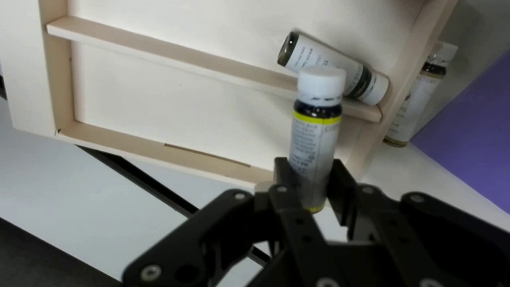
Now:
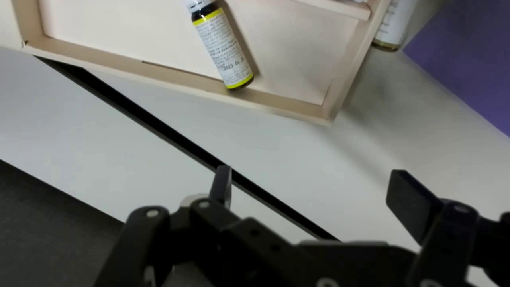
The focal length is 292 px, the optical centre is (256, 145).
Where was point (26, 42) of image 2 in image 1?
[59, 130]
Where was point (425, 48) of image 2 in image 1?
[431, 140]
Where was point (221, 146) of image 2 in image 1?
hidden
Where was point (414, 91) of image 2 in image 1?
[422, 176]
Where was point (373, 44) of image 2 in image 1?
[385, 140]
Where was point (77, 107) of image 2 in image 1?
[97, 179]
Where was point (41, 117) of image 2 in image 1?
[60, 188]
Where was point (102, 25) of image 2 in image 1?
[130, 113]
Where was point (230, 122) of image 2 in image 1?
hidden
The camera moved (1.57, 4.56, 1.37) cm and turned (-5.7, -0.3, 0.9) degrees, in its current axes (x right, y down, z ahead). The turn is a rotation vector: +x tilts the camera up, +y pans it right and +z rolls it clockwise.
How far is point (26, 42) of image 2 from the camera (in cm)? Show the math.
Same point in image 1: (59, 130)
Lens distortion: small
Corrected for the turn = (59, 130) rotated by (5.7, 0.3, -0.9) degrees = (59, 104)
Shift in y = 104 - 42 = 62 px
Pixels from centre = 104 - 145 = -41 px
Depth = (focal length * move down - pixels from centre * move ahead) / shift = (292 * 4.56 - (-41) * 1.37) / 62 = (1331.52 - (-56.17)) / 62 = 1387.69 / 62 = 22.4 cm
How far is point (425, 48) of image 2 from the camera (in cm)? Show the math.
Same point in image 1: (431, 140)
Lens distortion: small
Corrected for the turn = (431, 140) rotated by (5.7, 0.3, -0.9) degrees = (434, 108)
Shift in y = 108 - 48 = 60 px
Pixels from centre = 108 - 145 = -37 px
Depth = (focal length * move down - pixels from centre * move ahead) / shift = (292 * 4.56 - (-37) * 1.37) / 60 = (1331.52 - (-50.69)) / 60 = 1382.21 / 60 = 23.0 cm
